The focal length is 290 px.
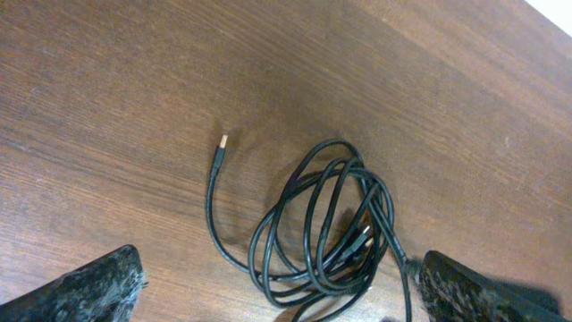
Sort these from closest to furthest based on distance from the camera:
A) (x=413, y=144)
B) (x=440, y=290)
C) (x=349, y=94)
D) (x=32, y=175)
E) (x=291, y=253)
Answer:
1. (x=440, y=290)
2. (x=32, y=175)
3. (x=291, y=253)
4. (x=349, y=94)
5. (x=413, y=144)

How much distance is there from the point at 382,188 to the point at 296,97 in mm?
134

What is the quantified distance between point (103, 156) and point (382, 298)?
32.4 centimetres

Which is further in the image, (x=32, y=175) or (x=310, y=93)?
(x=310, y=93)

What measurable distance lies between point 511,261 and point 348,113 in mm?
316

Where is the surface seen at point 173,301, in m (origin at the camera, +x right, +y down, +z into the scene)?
(-0.104, 0.129, 0.265)

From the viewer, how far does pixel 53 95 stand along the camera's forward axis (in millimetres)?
238

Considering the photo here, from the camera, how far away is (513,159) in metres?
0.395

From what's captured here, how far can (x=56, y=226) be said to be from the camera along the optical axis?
23.7 cm

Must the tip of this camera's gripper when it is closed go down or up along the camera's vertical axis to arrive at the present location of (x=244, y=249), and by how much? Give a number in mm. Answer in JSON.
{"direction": "down", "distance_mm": 53}

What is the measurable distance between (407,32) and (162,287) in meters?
0.380

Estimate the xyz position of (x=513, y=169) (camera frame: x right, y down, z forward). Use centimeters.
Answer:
(31.1, 1.1, 39.5)

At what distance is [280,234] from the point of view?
0.296m

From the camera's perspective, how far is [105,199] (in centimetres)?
24.9

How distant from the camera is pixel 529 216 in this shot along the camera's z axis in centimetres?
40.4

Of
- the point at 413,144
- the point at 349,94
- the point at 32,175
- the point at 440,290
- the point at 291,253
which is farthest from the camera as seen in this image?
the point at 413,144

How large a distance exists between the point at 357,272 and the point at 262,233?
0.375 feet

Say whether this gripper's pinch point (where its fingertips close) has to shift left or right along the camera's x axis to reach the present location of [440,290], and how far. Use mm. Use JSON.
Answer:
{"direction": "right", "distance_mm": 46}

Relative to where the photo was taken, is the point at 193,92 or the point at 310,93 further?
the point at 310,93

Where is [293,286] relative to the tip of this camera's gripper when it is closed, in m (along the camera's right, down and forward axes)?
(0.008, 0.096, 0.205)

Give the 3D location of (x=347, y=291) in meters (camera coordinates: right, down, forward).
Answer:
(0.062, 0.133, 0.298)

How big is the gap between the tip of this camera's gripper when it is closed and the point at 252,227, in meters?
0.197

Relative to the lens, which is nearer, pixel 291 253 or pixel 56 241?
pixel 56 241

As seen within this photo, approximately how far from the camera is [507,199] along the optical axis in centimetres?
39.1

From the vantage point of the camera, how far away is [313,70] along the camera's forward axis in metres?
0.308

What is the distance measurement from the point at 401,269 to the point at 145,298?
0.273m

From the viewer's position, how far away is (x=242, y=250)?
0.931 ft
